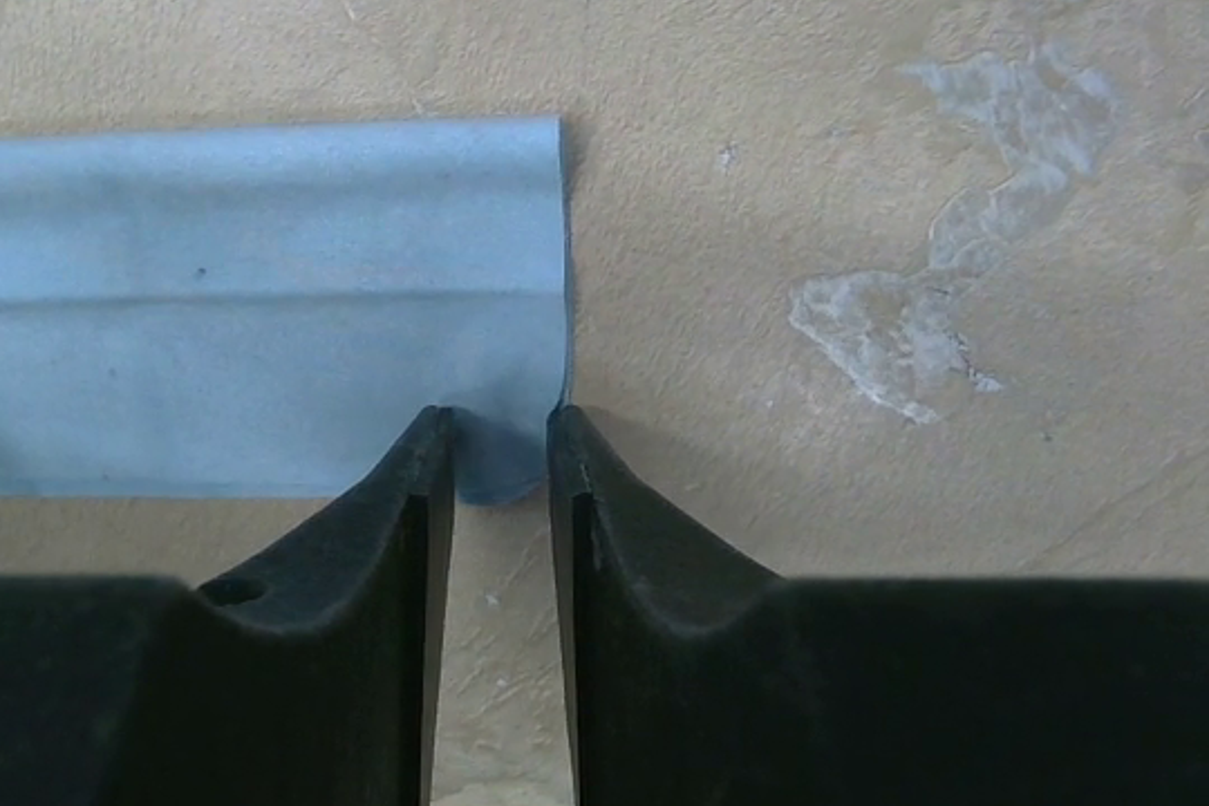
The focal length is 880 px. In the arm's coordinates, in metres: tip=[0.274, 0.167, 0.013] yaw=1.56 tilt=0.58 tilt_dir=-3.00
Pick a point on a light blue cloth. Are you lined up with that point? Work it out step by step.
Light blue cloth: at (207, 310)
Where the gripper would land: (502, 419)
Error right in the picture ≈ -0.050 m
Error up in the picture ≈ 0.019 m
Picture right, in the arm's axes = (cos(yaw), sin(yaw)) = (cos(1.56), sin(1.56)) = (0.011, 1.000)
Picture up, in the arm's axes = (-sin(yaw), cos(yaw)) = (-1.000, 0.011)
Move = error right * picture right + error up * picture up = -0.050 * (0.011, 1.000) + 0.019 * (-1.000, 0.011) = (-0.020, -0.050) m
New position = tip + move = (0.274, 0.167) + (-0.020, -0.050) = (0.254, 0.117) m
Distance to move = sqrt((-0.020)^2 + (-0.050)^2) = 0.054 m
Lined up (within 0.02 m)? 0.054 >= 0.02, so no
